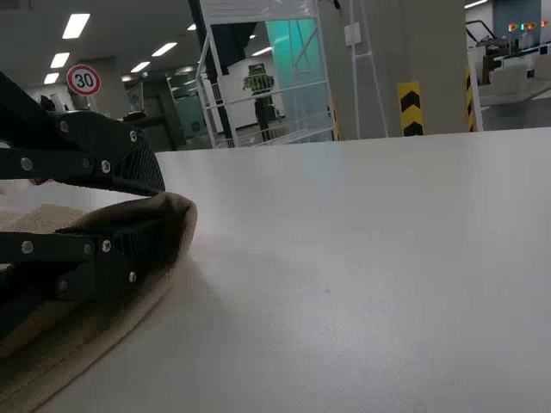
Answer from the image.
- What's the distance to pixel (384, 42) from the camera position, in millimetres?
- 2051 millimetres.
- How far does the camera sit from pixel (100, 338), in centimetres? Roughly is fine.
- 14 centimetres.
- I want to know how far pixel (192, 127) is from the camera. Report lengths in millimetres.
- 8112 millimetres.
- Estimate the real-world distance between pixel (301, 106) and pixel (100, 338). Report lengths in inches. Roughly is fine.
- 106 inches.
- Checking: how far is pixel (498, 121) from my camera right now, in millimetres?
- 4351 millimetres.
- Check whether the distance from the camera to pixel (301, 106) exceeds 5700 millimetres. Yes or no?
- No.
